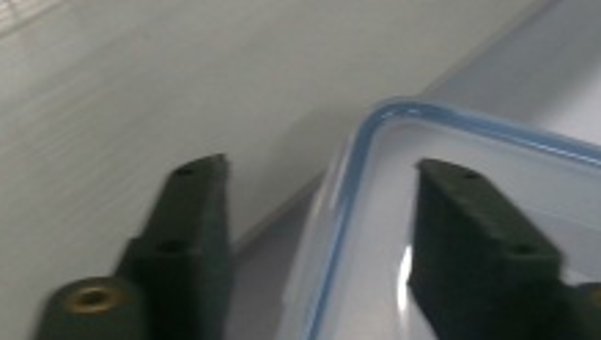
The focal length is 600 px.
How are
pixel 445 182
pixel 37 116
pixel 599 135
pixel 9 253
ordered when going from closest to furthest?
pixel 445 182
pixel 9 253
pixel 37 116
pixel 599 135

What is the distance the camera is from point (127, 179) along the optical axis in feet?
0.722

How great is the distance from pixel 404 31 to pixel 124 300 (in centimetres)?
22.8

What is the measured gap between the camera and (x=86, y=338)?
2.62 inches

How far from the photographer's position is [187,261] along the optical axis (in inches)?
3.13

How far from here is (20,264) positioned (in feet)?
0.646

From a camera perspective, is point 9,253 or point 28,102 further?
point 28,102

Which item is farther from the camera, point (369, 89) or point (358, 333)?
point (369, 89)

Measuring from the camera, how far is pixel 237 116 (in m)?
0.242

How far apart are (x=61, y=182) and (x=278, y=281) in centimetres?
8.8

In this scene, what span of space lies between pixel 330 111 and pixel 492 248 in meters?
0.171

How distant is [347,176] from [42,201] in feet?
0.378

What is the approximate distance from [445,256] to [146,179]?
14.7 centimetres

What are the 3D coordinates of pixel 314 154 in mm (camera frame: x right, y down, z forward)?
(5, -6, 237)

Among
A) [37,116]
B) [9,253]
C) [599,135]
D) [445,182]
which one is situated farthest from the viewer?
[599,135]

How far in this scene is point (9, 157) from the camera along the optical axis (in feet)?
0.725

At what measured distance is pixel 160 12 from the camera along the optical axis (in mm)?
269

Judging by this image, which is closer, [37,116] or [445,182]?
[445,182]

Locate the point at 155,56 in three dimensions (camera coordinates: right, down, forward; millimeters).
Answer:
(-62, -48, 255)

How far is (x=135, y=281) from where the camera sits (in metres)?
0.079

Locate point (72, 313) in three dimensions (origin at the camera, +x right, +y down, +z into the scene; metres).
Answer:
(-0.028, 0.018, 0.071)

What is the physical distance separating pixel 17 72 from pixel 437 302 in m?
0.209

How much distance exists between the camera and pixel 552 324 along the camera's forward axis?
7.9 centimetres
